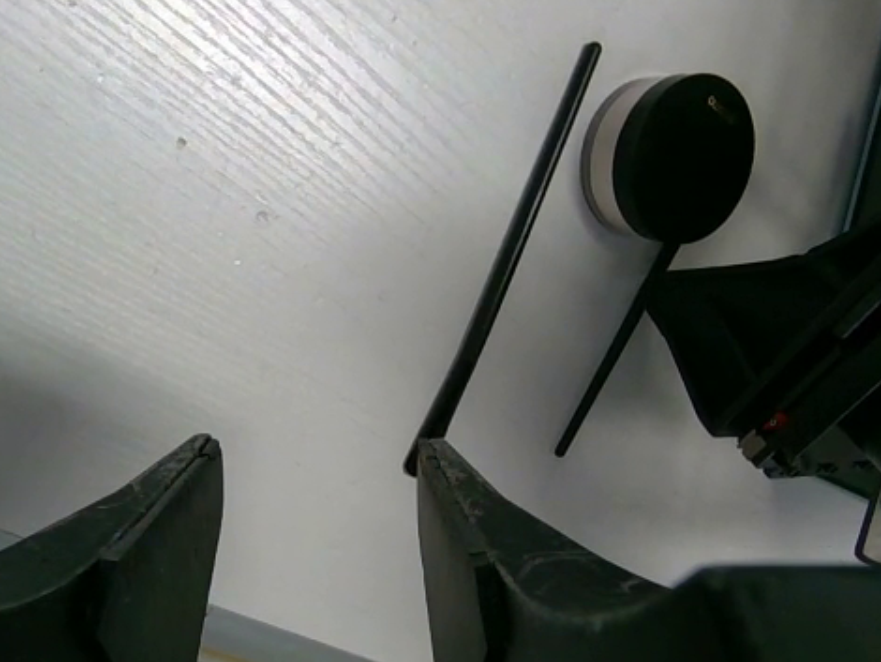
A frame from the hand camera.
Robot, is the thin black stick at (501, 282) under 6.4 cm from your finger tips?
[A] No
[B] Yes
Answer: [A]
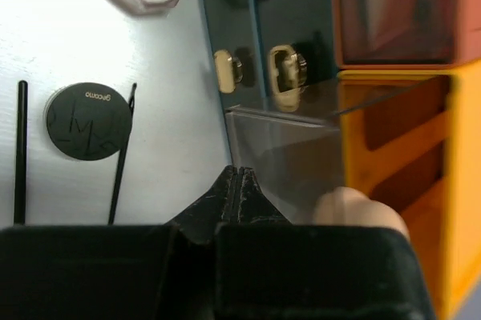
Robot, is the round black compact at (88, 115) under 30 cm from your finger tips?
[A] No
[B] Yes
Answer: [B]
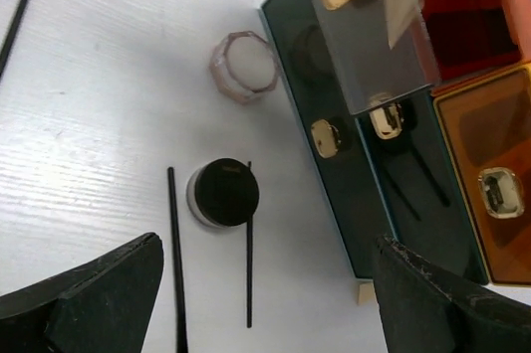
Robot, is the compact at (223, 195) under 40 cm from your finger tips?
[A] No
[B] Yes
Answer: [B]
